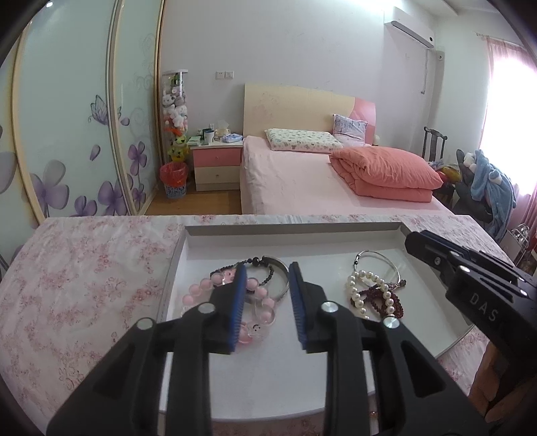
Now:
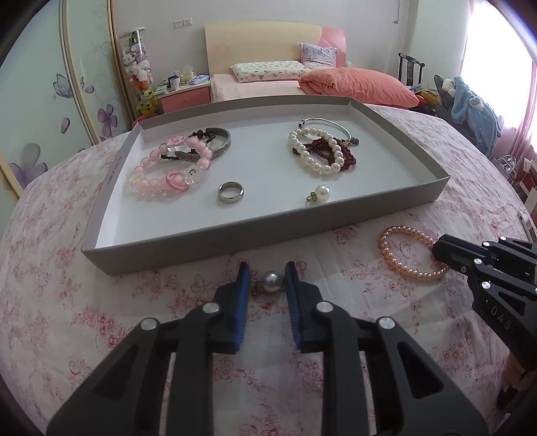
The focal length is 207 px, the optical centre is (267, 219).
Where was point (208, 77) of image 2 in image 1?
[242, 137]
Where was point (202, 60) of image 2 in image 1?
[238, 118]
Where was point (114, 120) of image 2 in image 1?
[144, 159]
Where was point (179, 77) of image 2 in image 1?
[213, 132]
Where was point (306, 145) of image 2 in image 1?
[362, 293]
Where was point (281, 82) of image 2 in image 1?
[312, 155]
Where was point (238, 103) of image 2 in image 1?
[296, 227]
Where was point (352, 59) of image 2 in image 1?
[380, 132]
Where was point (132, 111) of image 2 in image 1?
[162, 154]
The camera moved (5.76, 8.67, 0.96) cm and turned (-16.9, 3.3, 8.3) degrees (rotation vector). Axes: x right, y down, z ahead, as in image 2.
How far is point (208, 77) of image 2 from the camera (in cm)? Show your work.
Same point in image 1: (242, 137)
Lens distortion: too large to triangulate
Depth by eye: about 151.2 cm
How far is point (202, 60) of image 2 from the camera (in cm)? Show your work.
Same point in image 1: (238, 118)
Lens distortion: too large to triangulate
Depth by eye: about 148.2 cm
